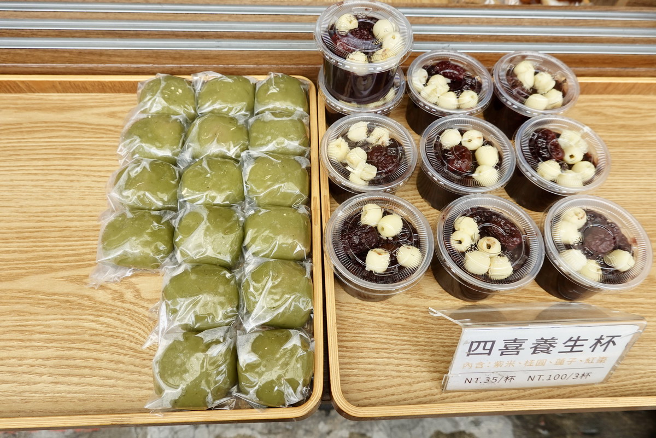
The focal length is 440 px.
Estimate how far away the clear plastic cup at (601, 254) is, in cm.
35.6
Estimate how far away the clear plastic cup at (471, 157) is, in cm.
38.8
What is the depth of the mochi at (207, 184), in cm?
37.2
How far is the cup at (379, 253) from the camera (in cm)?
34.7
